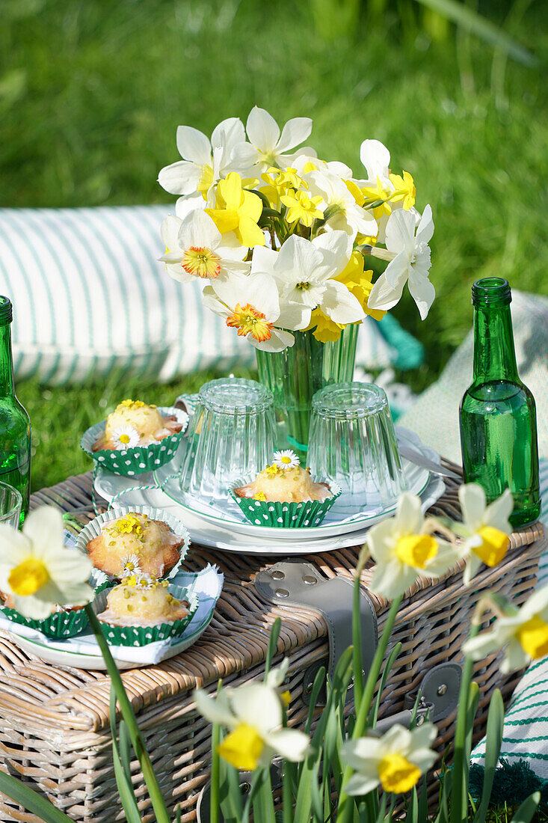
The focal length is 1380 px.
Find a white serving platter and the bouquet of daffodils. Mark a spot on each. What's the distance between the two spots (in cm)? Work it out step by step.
White serving platter: pixel (255, 536), depth ≈ 102.4 cm
Bouquet of daffodils: pixel (291, 230), depth ≈ 100.5 cm
Difference across the image ≈ 22.6 cm
Depth difference = 102.4 − 100.5 = 1.9 cm
Distance = √(difference across the image² + depth difference²) = √(22.6² + 1.9²) = 22.7 cm
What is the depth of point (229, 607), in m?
0.996
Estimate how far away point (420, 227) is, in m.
0.978
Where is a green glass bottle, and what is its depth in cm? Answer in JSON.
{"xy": [499, 408], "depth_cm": 105.1}
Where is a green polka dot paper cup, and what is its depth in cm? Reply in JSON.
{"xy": [122, 512], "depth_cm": 100.7}
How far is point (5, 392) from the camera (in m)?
1.025
